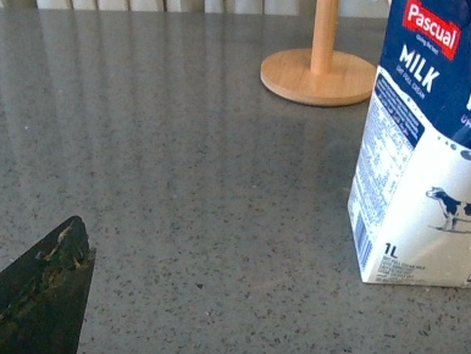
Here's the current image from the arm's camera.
### Looking at the image, how far left or right of the fingertips is the wooden mug tree at (x=317, y=76), in centimetres?
right by 7.2

### The wooden mug tree at (x=317, y=76) — depth, in centimetres?
50.1

